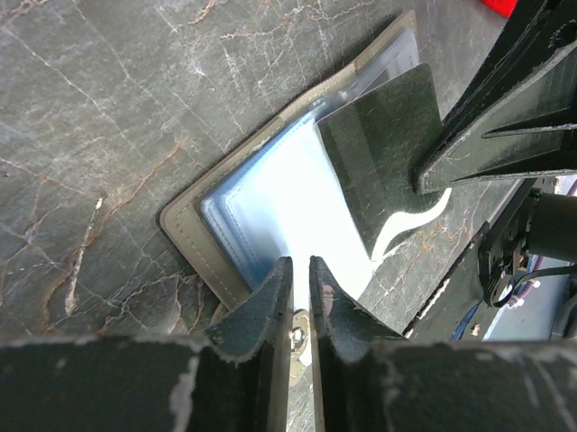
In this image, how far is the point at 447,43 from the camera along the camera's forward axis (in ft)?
0.746

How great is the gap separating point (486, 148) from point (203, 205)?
0.127m

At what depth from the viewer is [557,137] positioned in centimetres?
17.3

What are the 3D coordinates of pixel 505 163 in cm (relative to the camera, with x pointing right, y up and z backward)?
(10.2, 2.5, -17.9)

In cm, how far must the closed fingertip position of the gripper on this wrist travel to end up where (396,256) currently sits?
9.9

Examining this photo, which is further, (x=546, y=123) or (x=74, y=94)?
(x=546, y=123)

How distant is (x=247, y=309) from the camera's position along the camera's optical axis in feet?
0.308

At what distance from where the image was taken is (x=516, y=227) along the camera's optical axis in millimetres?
358

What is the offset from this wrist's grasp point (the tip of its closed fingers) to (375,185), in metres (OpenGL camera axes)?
(0.035, 0.033, -0.026)

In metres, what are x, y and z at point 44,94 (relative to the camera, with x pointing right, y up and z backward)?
(-0.059, 0.030, -0.096)

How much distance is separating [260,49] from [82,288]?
0.314 ft

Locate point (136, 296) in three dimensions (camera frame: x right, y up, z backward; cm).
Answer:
(-4.7, -2.5, -12.1)

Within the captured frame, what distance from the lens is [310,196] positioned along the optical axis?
15.7 centimetres

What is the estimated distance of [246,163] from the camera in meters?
0.139

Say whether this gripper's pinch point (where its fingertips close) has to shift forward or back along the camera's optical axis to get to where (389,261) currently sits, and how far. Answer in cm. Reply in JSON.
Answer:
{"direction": "forward", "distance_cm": 7.4}

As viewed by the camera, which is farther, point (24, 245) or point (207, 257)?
point (207, 257)

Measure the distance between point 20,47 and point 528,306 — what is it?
0.554 metres

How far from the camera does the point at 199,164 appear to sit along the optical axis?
128mm

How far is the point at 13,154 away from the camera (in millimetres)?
94

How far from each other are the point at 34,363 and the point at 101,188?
0.084m

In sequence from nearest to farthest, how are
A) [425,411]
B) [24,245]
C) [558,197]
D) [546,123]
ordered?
[425,411] < [24,245] < [546,123] < [558,197]

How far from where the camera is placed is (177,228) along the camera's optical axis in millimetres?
125

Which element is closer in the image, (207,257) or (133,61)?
(133,61)

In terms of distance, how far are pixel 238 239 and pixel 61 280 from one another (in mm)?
54

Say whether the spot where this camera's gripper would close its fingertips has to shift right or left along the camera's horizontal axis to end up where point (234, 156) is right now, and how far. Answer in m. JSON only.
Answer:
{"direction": "left", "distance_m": 0.023}

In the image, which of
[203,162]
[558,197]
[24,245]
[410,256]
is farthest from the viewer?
[558,197]
